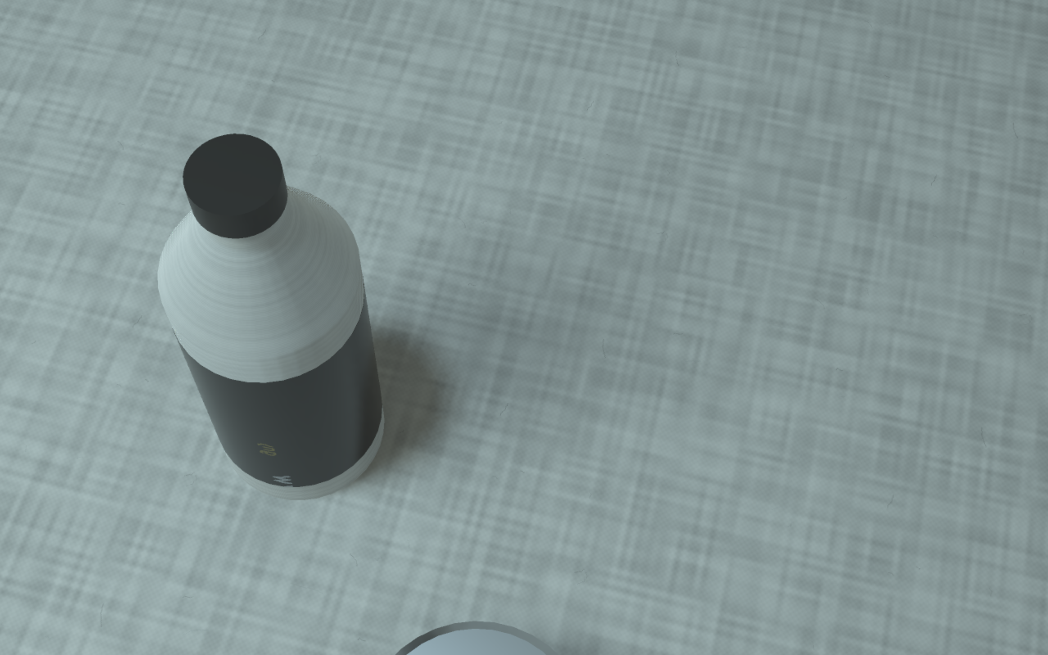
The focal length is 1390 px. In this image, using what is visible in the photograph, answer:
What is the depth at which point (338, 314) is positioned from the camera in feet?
1.523

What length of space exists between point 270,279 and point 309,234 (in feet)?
0.065

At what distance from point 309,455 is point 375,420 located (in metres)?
0.037

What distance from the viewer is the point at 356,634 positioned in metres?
0.546

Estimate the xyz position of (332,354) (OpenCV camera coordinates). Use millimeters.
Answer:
(-66, 9, 478)

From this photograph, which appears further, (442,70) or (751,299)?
(442,70)

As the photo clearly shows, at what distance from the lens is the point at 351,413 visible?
52.6 centimetres

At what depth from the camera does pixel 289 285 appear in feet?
1.468

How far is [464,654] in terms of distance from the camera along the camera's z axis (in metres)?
0.508

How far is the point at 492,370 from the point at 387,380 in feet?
0.148

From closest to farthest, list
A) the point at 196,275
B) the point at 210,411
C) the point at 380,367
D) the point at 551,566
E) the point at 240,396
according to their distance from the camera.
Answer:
the point at 196,275 → the point at 240,396 → the point at 210,411 → the point at 551,566 → the point at 380,367

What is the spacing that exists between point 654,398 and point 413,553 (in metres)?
0.122

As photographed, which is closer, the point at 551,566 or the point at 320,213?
the point at 320,213

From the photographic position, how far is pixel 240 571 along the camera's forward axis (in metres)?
0.557

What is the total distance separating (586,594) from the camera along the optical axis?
1.824ft

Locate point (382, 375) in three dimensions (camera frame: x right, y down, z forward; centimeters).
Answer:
(-6.1, 2.1, 59.9)

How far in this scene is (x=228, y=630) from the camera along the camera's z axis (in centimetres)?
54.6
